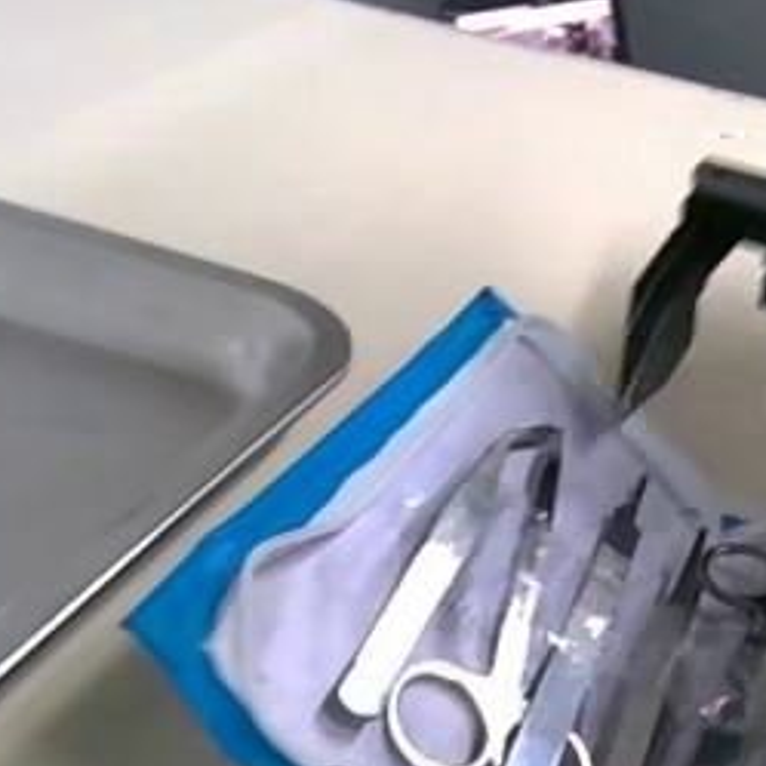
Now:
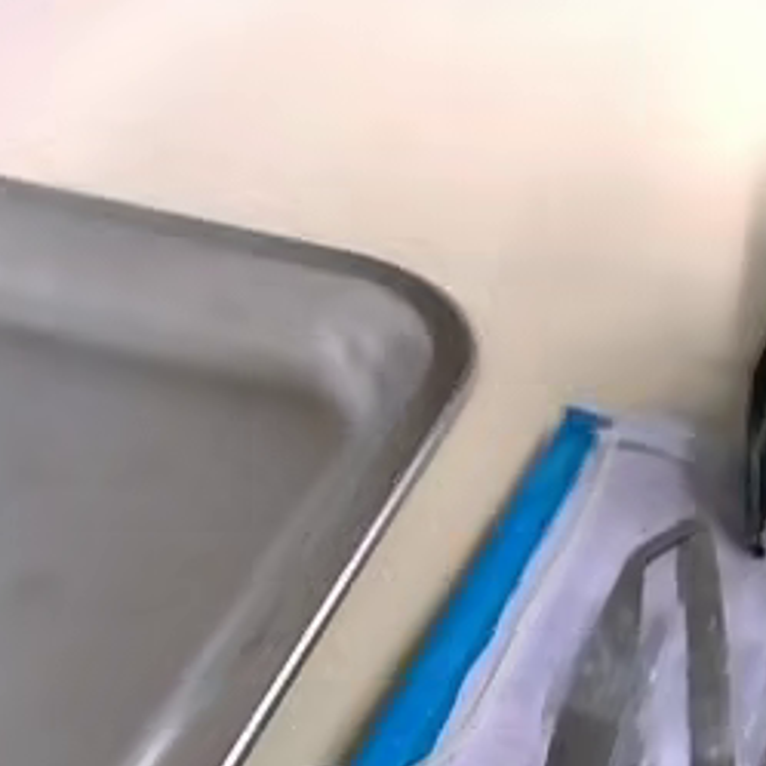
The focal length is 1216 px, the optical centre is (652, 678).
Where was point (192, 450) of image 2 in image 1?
[105, 409]
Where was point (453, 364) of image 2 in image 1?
[332, 362]
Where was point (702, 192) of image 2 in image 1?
[574, 269]
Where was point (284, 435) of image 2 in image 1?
[184, 404]
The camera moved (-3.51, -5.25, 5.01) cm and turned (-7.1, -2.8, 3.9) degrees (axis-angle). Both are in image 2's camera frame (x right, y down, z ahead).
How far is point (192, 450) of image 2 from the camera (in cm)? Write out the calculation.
In image 1: (105, 409)
Lens distortion: small
Corrected for the turn = (105, 409) rotated by (7.1, 2.8, -3.9) degrees = (136, 290)
Disparity in y = 290 - 450 = -160 px
Pixels from centre = 290 - 678 = -388 px
Depth = (focal length · move down - pixels from centre · move ahead) / disparity = (1216 · (-5.25) - (-388) · 5.01) / (-160) = (-6384 - (-1943.88)) / (-160) = -4440.12 / (-160) = 27.8 cm
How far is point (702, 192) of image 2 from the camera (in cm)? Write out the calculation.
In image 1: (574, 269)
Lens distortion: small
Corrected for the turn = (574, 269) rotated by (7.1, 2.8, -3.9) degrees = (597, 99)
Disparity in x = 597 - 702 = -105 px
Pixels from centre = 597 - 652 = -55 px
Depth = (focal length · move right - pixels from centre · move ahead) / disparity = (1216 · (-3.51) - (-55) · 5.01) / (-105) = (-4268.16 - (-275.55)) / (-105) = -3992.61 / (-105) = 38.0 cm
